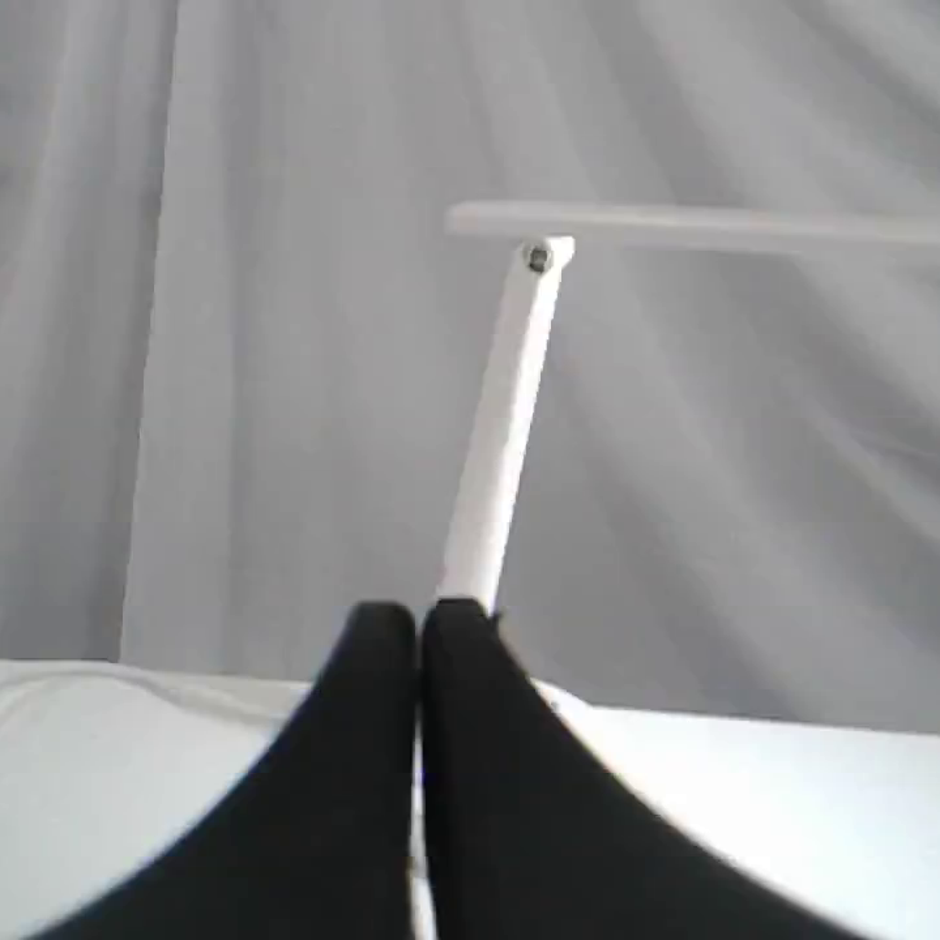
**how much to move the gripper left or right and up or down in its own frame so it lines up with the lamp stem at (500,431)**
50 millimetres to the right, then 137 millimetres down

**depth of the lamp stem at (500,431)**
around 566 millimetres

